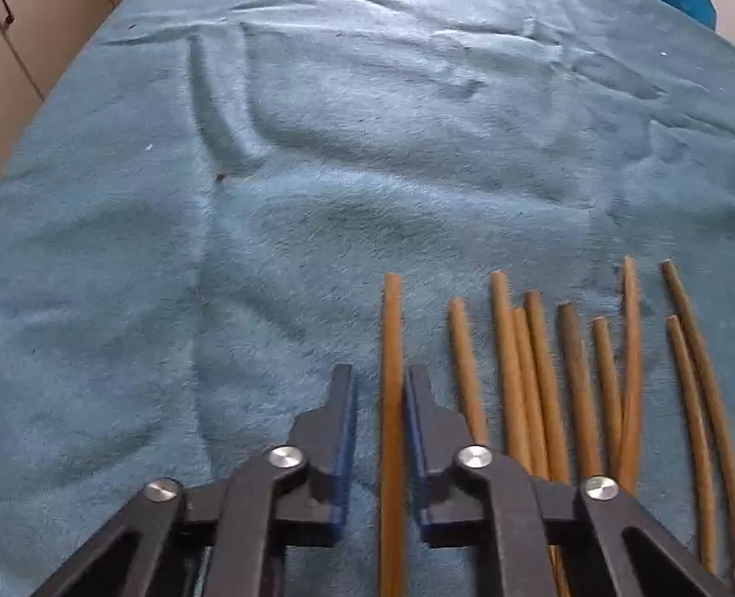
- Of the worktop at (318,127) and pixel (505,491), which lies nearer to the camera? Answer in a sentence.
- Checking the worktop at (318,127) against pixel (505,491), the one with less depth is pixel (505,491).
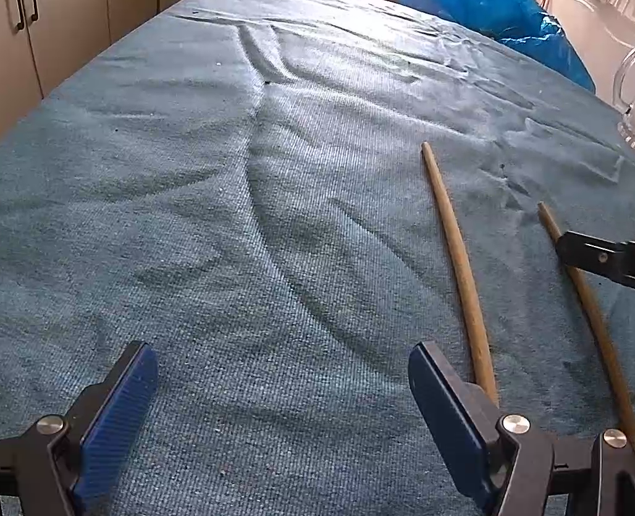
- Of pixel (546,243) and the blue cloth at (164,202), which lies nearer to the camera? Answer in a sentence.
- Checking pixel (546,243) against the blue cloth at (164,202), the one with less depth is the blue cloth at (164,202).
